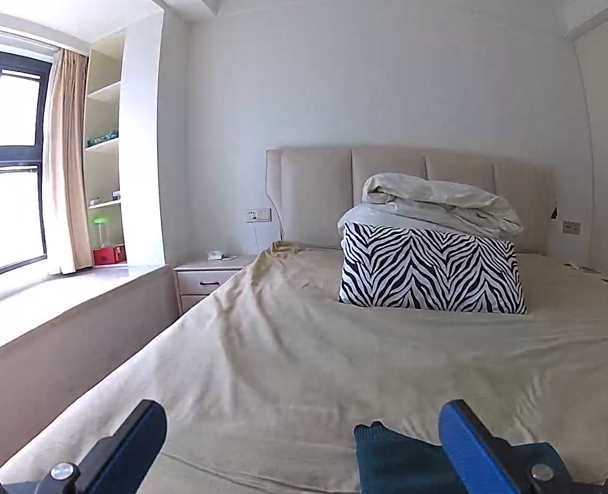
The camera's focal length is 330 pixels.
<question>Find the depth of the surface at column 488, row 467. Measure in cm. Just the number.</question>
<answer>6.3</answer>
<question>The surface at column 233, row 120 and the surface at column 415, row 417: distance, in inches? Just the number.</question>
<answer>89.3</answer>
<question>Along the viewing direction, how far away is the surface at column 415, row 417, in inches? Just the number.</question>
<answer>15.6</answer>
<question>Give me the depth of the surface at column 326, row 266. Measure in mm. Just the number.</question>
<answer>1417</answer>
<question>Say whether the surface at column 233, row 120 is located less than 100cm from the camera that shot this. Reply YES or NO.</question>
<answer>NO</answer>
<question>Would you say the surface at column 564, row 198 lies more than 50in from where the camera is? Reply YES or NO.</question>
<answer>YES</answer>
